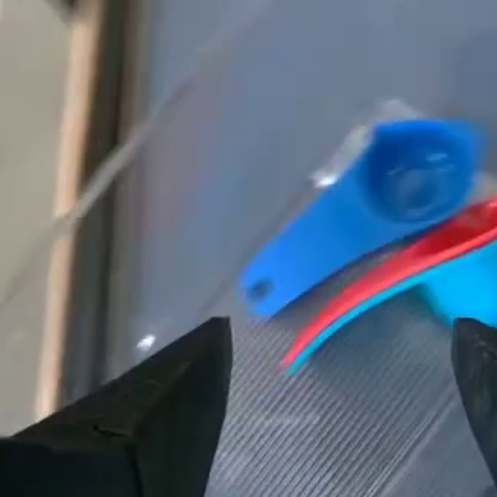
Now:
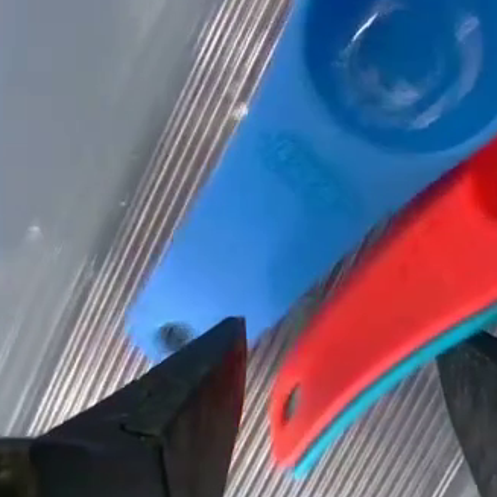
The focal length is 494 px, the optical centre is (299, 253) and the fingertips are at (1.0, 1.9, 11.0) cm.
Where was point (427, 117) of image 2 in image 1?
[419, 212]
